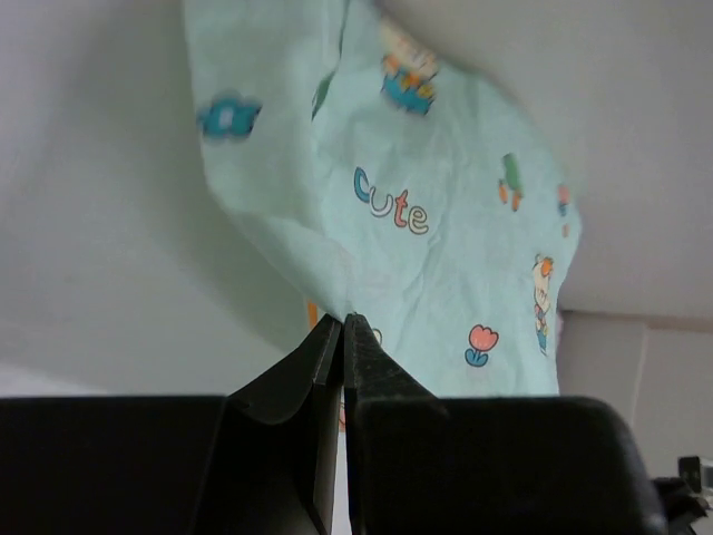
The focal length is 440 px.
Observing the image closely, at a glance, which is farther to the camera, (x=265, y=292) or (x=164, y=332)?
(x=265, y=292)

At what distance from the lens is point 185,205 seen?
274 millimetres

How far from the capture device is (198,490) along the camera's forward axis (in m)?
0.030

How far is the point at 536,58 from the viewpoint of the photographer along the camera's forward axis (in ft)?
1.327

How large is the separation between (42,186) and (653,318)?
0.993 m

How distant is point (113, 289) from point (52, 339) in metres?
0.038

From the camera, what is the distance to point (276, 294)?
33.4 cm

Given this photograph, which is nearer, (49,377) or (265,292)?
(49,377)

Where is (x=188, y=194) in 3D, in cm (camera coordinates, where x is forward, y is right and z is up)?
(27.5, -10.8, 5.0)

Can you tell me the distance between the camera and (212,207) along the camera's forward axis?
11.34 inches

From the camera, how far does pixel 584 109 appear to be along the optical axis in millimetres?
442

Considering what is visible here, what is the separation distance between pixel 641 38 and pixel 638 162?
167 mm

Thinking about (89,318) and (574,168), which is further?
(574,168)

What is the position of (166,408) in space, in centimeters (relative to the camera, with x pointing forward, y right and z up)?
(3.3, -1.5, -1.0)

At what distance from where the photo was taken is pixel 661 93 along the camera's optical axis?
396mm

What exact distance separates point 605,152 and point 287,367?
1.683 feet

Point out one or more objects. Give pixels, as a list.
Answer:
- cloth [446,222]

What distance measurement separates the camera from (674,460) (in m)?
0.763
